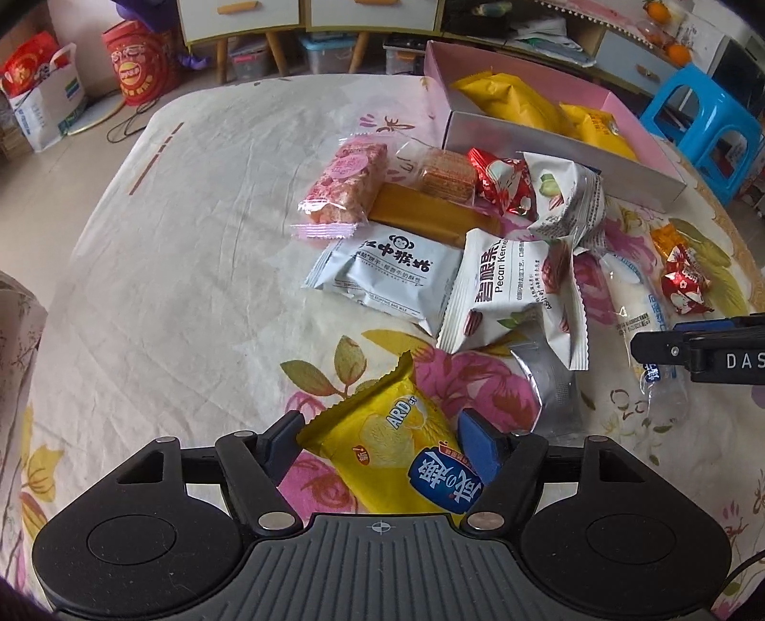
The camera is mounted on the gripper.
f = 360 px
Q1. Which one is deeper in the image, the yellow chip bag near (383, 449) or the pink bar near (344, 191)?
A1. pink bar

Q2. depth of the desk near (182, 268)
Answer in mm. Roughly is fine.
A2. 205

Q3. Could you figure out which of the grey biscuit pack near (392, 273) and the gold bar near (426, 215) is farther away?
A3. gold bar

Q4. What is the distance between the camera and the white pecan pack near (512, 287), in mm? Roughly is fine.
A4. 157

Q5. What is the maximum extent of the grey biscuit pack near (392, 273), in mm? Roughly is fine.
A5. 77

